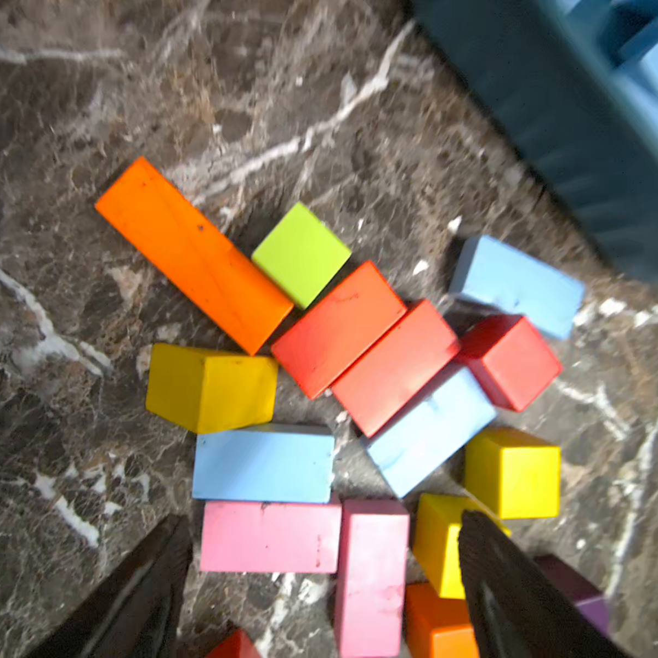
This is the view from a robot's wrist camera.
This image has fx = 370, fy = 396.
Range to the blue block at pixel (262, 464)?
Roughly 16.0 centimetres.
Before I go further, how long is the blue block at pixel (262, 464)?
I'd guess 5.9 centimetres.
